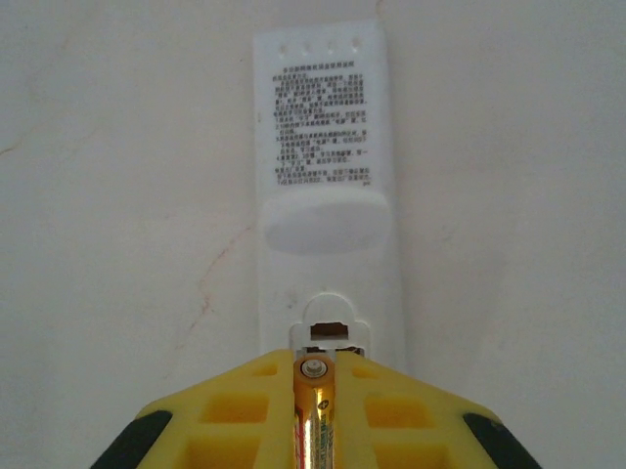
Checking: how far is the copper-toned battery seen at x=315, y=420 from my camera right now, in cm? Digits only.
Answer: 8.6
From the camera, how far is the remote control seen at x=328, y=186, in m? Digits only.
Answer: 0.127
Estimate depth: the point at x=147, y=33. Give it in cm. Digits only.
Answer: 16.0
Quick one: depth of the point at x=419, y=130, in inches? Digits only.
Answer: 5.7
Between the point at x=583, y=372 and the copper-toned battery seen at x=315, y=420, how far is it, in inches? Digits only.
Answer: 4.1
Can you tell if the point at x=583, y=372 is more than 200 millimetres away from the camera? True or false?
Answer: False.
